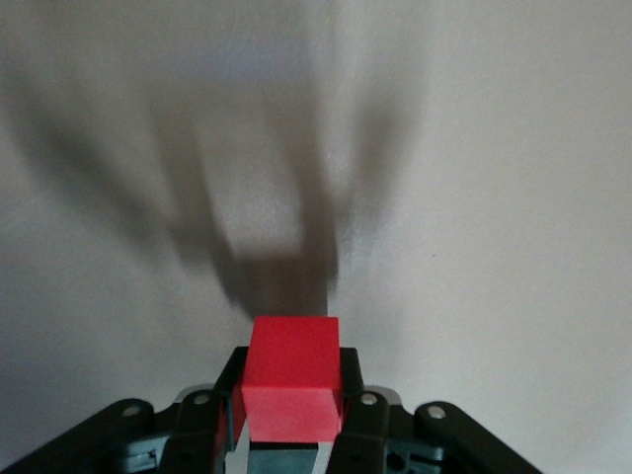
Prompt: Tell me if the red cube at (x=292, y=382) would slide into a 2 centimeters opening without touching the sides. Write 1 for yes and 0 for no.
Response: 0

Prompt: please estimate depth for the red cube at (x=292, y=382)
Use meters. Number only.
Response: 0.131

